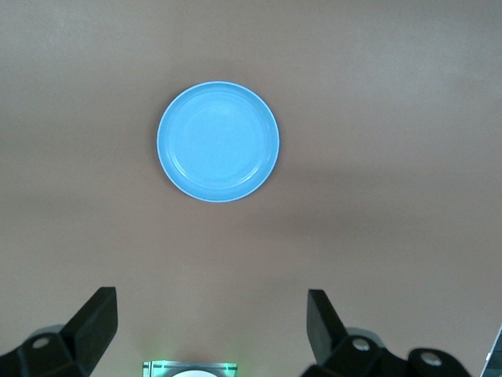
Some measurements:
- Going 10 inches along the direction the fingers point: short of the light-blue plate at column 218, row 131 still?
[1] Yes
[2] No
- 1
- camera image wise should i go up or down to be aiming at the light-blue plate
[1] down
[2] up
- 2
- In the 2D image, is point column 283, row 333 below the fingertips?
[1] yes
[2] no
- 1
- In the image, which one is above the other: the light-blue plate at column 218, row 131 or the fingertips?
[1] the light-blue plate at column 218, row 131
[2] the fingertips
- 1
